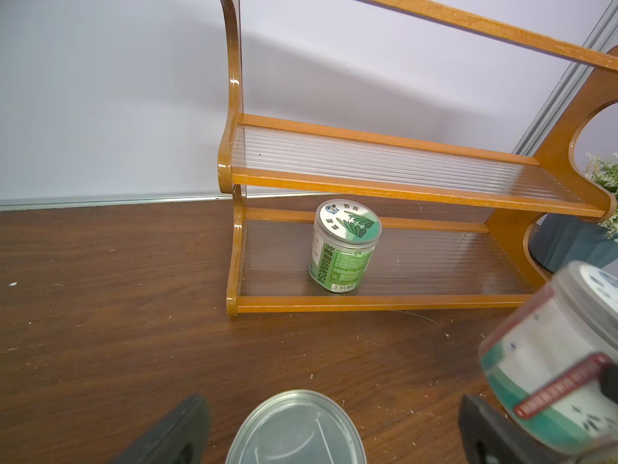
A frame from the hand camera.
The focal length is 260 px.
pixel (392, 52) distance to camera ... 45.0 centimeters.
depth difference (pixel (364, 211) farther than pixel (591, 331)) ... 20.2 centimeters.
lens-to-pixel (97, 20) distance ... 34.9 centimeters.
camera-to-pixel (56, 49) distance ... 35.5 centimeters.
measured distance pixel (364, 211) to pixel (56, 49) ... 41.4 centimeters.
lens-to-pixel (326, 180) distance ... 26.5 centimeters.
